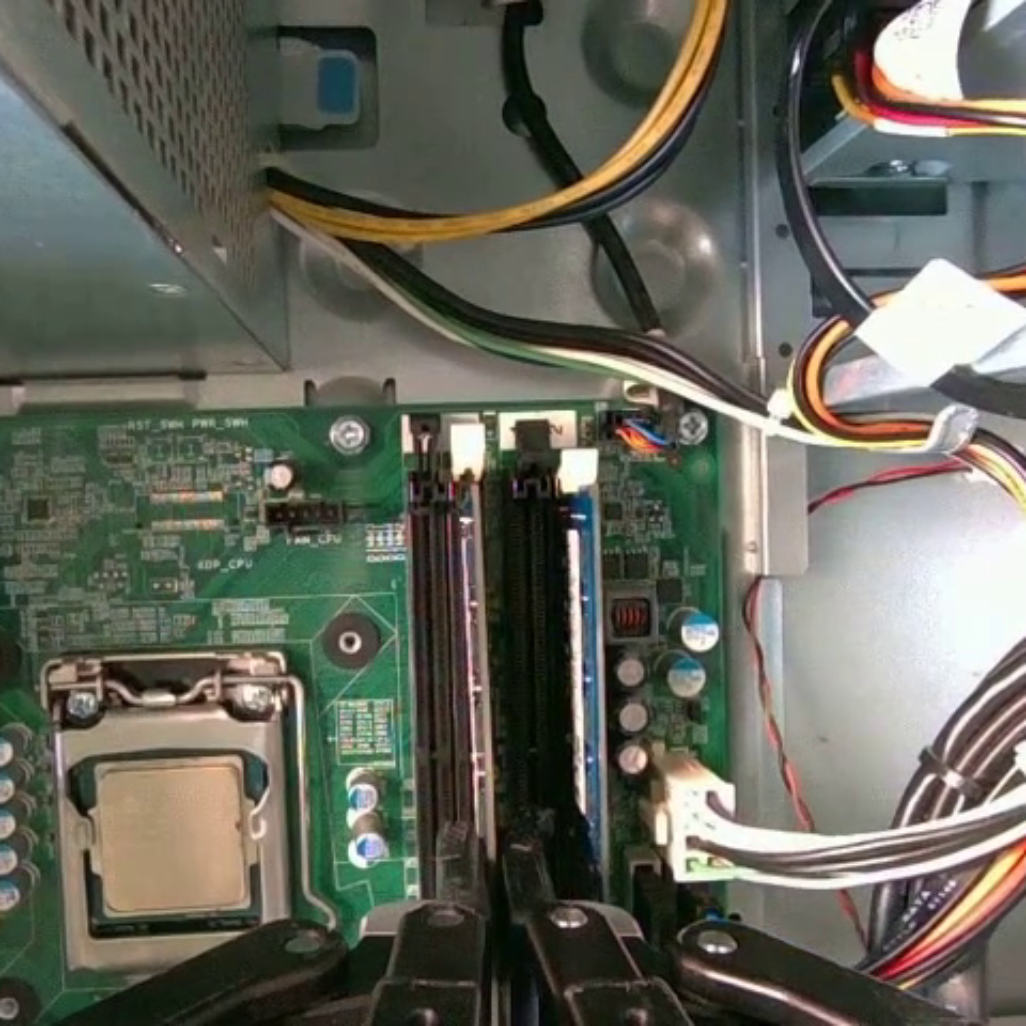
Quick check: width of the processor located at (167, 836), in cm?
3.1 centimetres.
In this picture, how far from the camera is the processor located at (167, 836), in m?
0.173 metres.
